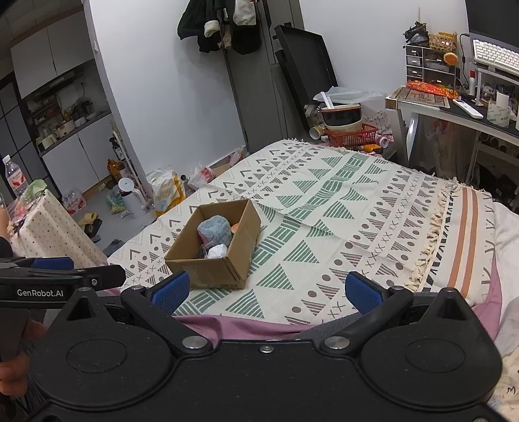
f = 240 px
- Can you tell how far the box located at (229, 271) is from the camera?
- approximately 0.439 m
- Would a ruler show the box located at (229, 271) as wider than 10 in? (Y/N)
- N
